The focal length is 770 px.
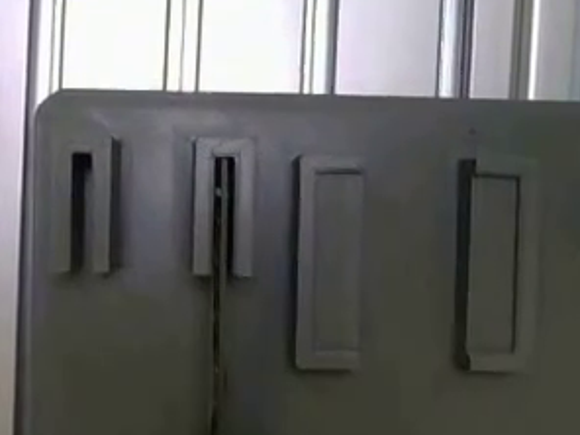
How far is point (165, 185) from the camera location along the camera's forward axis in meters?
0.214

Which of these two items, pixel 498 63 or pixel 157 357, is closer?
pixel 157 357

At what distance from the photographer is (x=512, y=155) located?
0.229 meters

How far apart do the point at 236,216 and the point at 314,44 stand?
6.5cm

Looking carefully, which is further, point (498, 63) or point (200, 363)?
point (498, 63)

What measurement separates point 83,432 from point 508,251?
12.8 cm

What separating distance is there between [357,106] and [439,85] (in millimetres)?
29

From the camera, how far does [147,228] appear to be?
0.698 ft

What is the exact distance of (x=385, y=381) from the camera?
8.77 inches

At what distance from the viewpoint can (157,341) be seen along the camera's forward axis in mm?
213

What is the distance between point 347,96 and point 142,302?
8.2cm

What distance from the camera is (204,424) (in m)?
0.216

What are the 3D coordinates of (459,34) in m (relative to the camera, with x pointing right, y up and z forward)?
(0.049, 0.054, 0.238)

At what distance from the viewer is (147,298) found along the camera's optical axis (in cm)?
21.3

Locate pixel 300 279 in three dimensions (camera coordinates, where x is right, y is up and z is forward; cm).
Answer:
(0.2, -1.7, 21.0)

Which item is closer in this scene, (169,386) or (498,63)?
(169,386)

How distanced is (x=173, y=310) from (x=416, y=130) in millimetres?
85

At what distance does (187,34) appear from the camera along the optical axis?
0.737 feet

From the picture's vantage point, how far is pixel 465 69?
0.777 ft

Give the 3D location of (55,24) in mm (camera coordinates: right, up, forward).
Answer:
(-68, 56, 219)

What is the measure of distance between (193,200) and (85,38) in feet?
0.200
